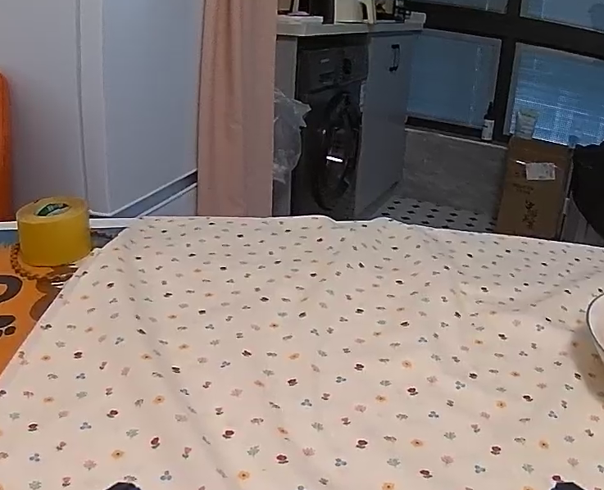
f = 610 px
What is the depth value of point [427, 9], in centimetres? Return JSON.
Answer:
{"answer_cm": 288.7}
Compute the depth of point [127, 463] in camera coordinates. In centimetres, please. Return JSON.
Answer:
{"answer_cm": 34.8}
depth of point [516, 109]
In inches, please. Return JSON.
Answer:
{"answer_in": 113.1}
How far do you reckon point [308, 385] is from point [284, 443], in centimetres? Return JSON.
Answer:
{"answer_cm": 6.7}
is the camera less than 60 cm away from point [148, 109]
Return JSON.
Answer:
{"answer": false}
